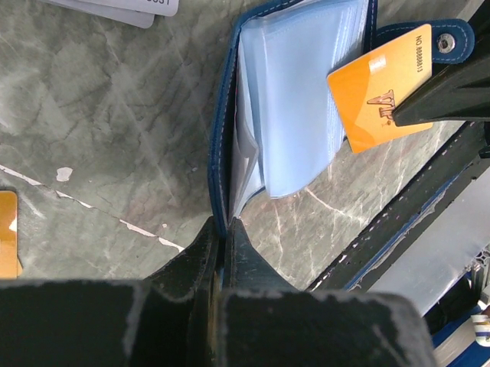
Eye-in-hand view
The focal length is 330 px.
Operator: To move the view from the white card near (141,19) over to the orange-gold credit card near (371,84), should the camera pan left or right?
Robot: right
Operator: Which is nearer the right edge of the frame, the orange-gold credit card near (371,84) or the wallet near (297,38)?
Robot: the orange-gold credit card
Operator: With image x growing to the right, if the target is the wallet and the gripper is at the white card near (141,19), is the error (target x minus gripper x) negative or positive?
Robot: positive
